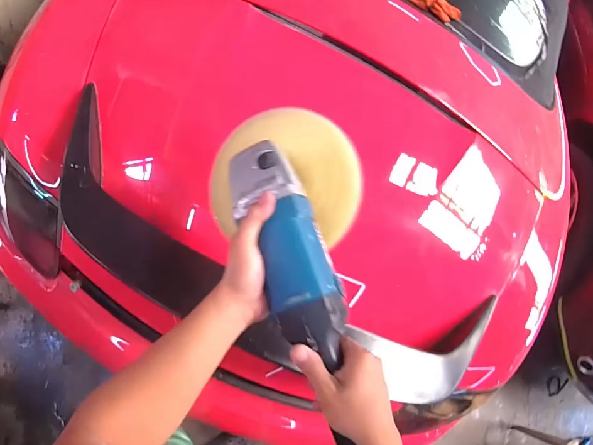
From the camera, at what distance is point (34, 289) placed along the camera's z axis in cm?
71.2

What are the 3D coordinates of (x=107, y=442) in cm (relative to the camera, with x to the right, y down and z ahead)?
(-17.3, 21.3, 29.7)

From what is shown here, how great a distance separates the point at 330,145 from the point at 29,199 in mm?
626

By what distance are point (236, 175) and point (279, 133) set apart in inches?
3.87

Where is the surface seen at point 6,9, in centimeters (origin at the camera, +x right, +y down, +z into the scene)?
(-110.2, -94.6, 109.1)

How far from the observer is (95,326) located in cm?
68.9

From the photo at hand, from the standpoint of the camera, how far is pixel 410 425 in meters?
0.840

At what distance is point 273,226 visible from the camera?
42.9 centimetres

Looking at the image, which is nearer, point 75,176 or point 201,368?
point 201,368

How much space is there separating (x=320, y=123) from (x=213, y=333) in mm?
313

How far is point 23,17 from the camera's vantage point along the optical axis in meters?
1.219

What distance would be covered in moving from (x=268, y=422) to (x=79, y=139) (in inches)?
29.29

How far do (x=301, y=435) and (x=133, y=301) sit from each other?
0.536m

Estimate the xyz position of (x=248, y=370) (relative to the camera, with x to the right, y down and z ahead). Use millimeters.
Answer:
(-94, 316, 786)

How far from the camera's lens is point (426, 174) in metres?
0.642

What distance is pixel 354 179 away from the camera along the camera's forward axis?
543mm

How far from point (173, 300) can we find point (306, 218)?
278 mm

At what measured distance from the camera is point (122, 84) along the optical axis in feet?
3.805

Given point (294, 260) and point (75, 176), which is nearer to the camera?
point (294, 260)

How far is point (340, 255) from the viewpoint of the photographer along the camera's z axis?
2.904 ft
